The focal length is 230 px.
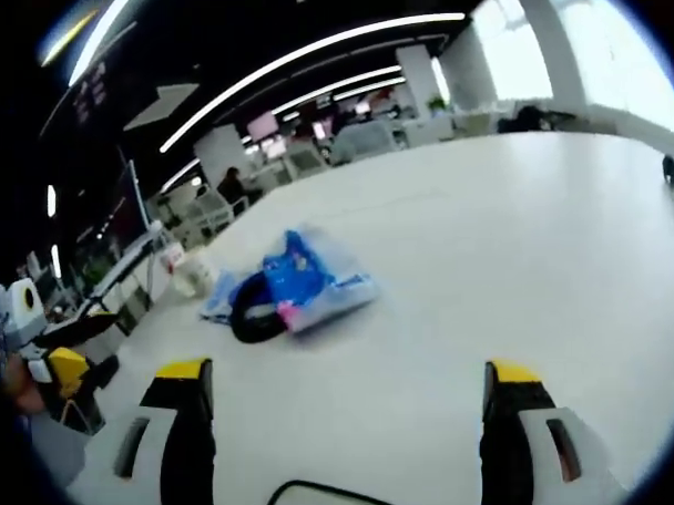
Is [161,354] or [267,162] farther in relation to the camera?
[267,162]

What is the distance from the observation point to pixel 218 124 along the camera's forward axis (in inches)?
183.39

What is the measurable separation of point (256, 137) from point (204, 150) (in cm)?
259.7

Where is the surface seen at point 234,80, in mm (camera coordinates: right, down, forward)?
(-1936, -3228, 3198)

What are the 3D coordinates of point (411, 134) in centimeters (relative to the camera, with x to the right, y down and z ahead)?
(95.0, -153.3, 265.3)

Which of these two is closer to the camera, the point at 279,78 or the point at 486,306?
the point at 486,306

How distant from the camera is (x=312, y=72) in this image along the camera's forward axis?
436.4 centimetres

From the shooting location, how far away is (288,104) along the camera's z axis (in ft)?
16.091

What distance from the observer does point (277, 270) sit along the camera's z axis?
288 mm

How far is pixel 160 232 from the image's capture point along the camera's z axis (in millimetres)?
382

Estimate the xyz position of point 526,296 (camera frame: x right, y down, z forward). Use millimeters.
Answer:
(176, 40, 165)

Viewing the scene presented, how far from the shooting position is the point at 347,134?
2106 mm

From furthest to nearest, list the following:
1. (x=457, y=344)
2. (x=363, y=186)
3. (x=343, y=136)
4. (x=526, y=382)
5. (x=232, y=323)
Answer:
1. (x=343, y=136)
2. (x=363, y=186)
3. (x=232, y=323)
4. (x=457, y=344)
5. (x=526, y=382)

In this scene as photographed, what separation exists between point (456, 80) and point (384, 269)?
6015 mm

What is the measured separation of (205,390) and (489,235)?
32.4 cm

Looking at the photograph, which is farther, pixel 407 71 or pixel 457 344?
pixel 407 71

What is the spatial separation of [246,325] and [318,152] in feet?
8.037

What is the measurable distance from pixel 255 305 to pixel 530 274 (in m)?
0.341

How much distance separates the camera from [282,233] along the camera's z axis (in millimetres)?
536

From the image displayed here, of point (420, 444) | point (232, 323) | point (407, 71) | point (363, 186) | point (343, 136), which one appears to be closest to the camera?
point (420, 444)

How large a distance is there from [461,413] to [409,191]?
44.9cm

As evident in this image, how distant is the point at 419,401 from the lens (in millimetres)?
135

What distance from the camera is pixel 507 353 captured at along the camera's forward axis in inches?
5.23
